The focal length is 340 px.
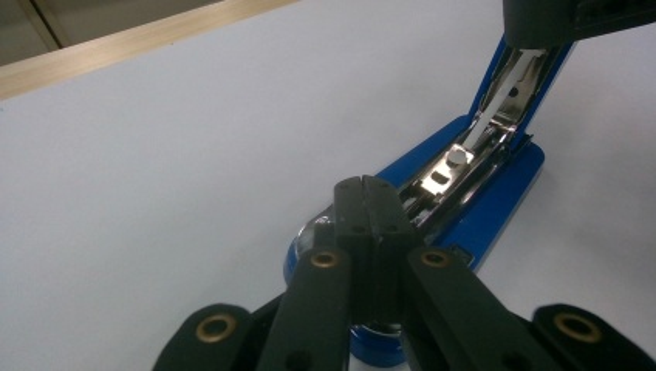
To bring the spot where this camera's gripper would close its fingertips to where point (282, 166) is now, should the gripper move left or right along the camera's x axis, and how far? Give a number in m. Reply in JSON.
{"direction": "left", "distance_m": 0.033}

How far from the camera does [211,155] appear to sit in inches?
6.83

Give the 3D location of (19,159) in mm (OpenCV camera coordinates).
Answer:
(-156, -13, 169)

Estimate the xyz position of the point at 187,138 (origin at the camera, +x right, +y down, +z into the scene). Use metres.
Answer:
(-0.075, -0.025, 0.182)

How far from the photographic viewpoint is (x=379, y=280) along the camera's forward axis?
0.063m

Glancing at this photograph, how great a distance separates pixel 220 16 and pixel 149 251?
282 mm

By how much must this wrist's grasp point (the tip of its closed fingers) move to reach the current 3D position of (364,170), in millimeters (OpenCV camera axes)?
(8, -14, 55)

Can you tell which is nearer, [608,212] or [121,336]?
[121,336]

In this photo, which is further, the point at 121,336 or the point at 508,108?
the point at 508,108

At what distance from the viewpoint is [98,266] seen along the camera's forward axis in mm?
131

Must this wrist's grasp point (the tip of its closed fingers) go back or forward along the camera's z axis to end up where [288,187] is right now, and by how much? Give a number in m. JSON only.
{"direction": "forward", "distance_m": 0.047}

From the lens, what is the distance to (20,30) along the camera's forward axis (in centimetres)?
99.1

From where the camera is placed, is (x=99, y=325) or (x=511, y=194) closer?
(x=99, y=325)

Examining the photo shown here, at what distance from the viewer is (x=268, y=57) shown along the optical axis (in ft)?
0.788

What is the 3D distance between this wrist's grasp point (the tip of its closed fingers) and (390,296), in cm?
5.1

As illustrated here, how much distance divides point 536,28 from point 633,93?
18.2 cm

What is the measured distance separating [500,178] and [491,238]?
32 millimetres

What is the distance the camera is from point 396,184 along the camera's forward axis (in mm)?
141

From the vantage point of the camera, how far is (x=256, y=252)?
5.36 inches

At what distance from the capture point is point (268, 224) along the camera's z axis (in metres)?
0.145

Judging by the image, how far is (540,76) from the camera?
0.130 m

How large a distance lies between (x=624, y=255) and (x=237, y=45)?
26.0cm

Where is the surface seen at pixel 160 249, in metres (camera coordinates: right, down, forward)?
(-0.068, 0.026, 0.136)

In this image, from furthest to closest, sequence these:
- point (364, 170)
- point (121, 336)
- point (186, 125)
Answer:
point (186, 125) → point (364, 170) → point (121, 336)

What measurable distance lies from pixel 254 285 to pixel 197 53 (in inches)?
7.46

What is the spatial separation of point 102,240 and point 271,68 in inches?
5.87

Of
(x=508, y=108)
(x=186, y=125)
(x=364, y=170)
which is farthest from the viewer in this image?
(x=186, y=125)
